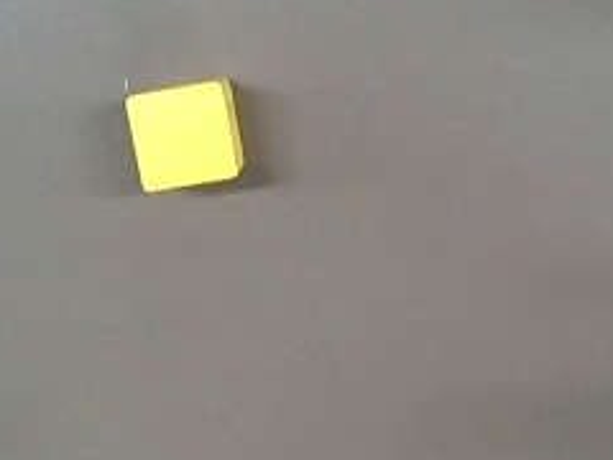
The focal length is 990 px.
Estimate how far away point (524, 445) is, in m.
0.583
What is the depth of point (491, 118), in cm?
53.8
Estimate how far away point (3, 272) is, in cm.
55.9
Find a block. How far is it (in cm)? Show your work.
Pixel: (187, 136)
Opposite edges: (132, 145), (240, 129)
Span in the image = √((240 - 132)² + (145 - 129)²) = 109 px
Actual span ≈ 5.4 cm
Depth = focal length × actual span / span in the image = 990 × 5.4 / 109 = 49.0 cm
